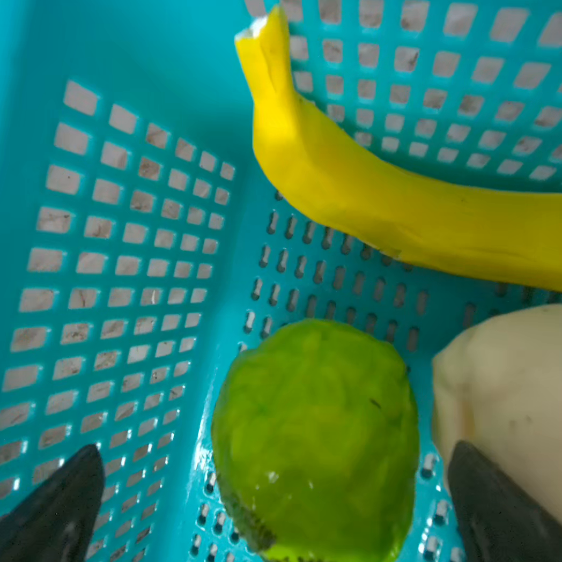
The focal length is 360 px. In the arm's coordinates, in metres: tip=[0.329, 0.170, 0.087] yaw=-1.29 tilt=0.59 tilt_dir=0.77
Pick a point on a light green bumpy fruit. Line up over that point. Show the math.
Light green bumpy fruit: at (315, 414)
Where the gripper would land: (273, 462)
Gap right in the image ≈ 0.010 m
Gap up in the image ≈ 0.011 m
Image right, in the arm's axes = (cos(yaw), sin(yaw)) = (cos(-1.29), sin(-1.29)) = (0.277, -0.961)
Image up, in the arm's axes = (-sin(yaw), cos(yaw)) = (0.961, 0.277)
Move = gap right × image right + gap up × image up = 0.010 × (0.277, -0.961) + 0.011 × (0.961, 0.277) = (0.013, -0.007) m
New position = tip + move = (0.329, 0.170) + (0.013, -0.007) = (0.342, 0.163) m
Length of the move = √(0.013² + (-0.007)²) = 0.015 m
Lined up already (within 0.02 m)? 0.015 < 0.02, so yes
